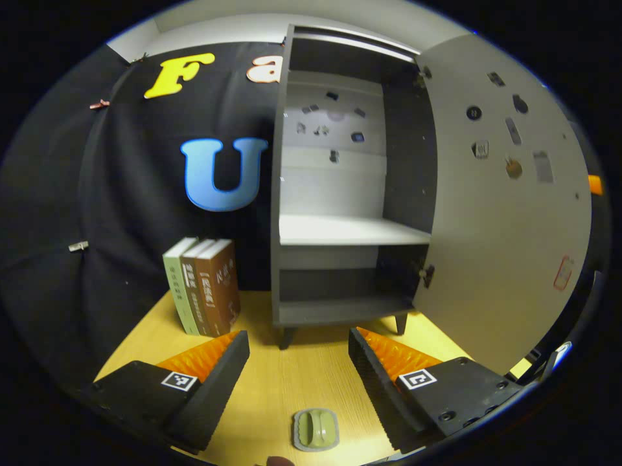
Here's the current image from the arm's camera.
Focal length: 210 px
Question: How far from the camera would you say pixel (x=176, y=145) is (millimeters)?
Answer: 574mm

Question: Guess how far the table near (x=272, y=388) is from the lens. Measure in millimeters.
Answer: 305mm

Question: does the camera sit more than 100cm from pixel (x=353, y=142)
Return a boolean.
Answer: false

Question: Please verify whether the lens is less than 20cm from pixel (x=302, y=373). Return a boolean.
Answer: false

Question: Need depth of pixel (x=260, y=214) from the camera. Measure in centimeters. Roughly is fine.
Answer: 73cm

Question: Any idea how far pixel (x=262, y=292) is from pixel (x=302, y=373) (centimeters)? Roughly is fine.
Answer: 40cm

